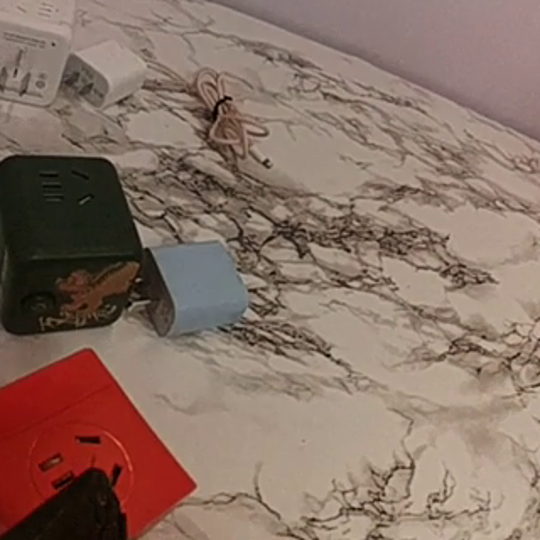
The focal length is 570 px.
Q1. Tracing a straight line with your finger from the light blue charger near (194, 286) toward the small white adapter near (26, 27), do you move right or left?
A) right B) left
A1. B

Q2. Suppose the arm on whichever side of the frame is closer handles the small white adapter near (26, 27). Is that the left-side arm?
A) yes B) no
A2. A

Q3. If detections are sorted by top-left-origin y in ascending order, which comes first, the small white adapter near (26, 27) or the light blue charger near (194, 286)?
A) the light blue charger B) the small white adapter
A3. B

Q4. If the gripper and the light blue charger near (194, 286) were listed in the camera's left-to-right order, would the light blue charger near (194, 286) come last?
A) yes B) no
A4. B

